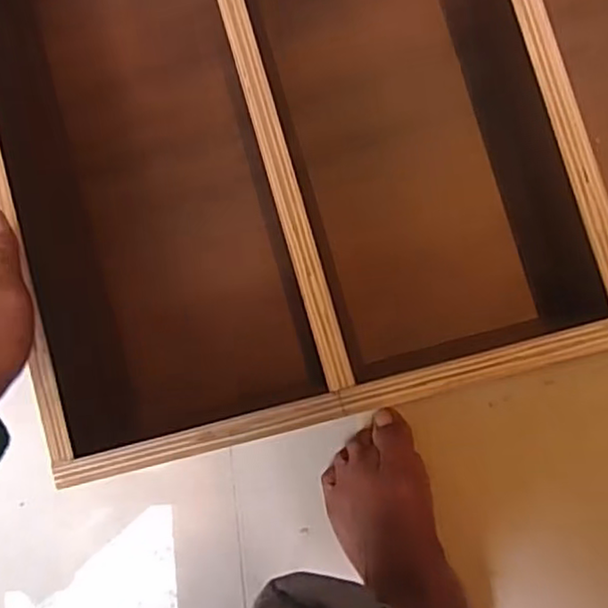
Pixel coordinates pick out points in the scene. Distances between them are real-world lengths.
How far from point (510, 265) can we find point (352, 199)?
6.02 inches

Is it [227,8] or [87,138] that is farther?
[87,138]

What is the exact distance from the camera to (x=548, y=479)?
577 mm

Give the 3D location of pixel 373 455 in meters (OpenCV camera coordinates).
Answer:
(0.058, 0.126, 0.559)

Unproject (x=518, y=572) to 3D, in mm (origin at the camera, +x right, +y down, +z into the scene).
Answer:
(186, 231, 583)

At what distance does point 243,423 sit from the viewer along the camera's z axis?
0.468 meters

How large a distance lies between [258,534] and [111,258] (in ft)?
0.976

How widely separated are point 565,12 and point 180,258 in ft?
1.381

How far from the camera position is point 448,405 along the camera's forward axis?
0.585 meters

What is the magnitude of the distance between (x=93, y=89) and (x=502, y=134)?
1.283 feet

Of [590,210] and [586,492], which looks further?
[586,492]

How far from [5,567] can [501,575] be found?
1.517 feet

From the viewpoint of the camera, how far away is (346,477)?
0.572 metres

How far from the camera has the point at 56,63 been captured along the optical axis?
1.951ft

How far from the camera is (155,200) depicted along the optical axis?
64.4 cm

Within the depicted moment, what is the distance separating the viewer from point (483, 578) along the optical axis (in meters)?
0.583

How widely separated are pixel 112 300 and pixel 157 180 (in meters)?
0.129

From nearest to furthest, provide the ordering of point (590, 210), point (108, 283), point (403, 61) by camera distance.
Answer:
point (590, 210)
point (403, 61)
point (108, 283)

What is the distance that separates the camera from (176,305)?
2.142ft

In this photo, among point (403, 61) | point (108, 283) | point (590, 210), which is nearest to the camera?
point (590, 210)

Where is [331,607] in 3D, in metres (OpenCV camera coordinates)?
(0.017, 0.191, 0.428)

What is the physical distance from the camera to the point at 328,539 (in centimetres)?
60.1
